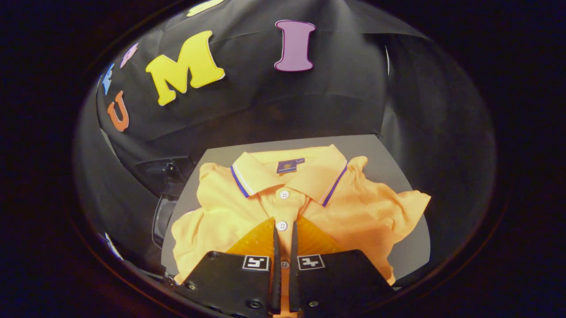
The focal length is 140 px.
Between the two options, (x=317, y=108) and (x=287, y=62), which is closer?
(x=287, y=62)

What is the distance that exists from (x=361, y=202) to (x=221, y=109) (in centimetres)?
60.2

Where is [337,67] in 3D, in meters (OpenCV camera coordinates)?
(0.182, -0.387, 0.383)

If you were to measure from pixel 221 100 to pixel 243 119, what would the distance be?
0.140 metres

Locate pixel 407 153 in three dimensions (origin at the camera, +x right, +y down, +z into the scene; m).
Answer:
(0.454, -0.029, 0.387)

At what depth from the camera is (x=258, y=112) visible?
557 millimetres

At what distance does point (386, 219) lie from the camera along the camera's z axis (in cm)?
10.4

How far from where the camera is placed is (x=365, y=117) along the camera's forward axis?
0.505 m

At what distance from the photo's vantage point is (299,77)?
1.454 ft

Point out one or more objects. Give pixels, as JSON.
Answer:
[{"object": "shirt", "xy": [353, 207]}]

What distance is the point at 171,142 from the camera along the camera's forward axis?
1.938ft

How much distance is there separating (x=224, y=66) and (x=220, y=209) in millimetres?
532

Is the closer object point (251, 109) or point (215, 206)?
point (215, 206)

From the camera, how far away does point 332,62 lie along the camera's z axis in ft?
1.211

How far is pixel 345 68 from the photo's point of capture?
0.377 metres

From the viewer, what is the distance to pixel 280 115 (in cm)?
57.7

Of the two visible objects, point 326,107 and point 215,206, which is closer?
point 215,206

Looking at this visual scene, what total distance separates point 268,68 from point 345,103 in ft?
1.083
